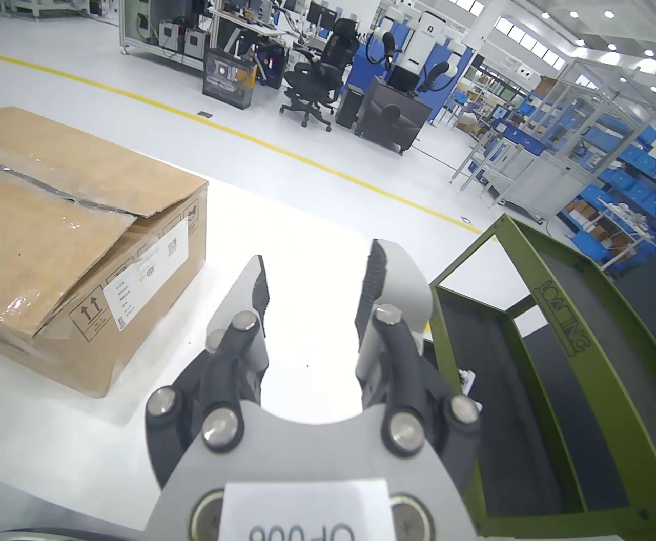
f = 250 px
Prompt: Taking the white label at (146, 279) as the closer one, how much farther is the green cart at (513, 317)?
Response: 2.0 ft.

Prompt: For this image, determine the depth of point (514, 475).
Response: 1.8 ft.

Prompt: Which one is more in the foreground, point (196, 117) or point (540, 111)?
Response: Point (196, 117).

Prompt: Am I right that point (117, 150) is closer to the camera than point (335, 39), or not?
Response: Yes.

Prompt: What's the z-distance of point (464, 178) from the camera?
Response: 12.4 ft.

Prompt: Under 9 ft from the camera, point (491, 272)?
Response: Yes.

